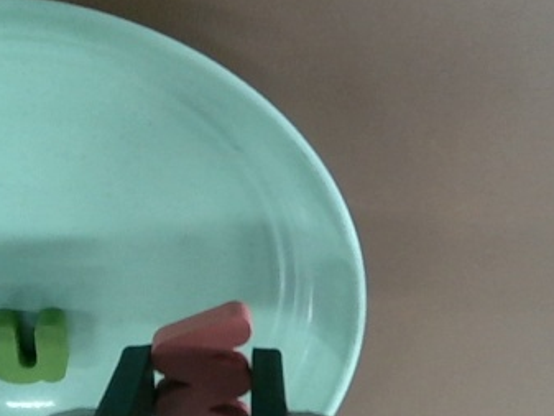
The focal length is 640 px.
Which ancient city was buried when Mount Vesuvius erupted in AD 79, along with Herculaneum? Pompeii
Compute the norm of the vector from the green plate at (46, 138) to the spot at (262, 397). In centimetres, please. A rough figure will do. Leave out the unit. 9
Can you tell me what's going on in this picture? A gripper's dark fingers are around a pinkish-red object over a pale turquoise dish that also has a small green object on it, all against a plain brownish surface.
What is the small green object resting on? The small green object is resting on the pale turquoise plate.
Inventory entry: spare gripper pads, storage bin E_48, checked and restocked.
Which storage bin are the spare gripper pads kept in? E_48
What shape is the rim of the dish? Rounded, like a curve
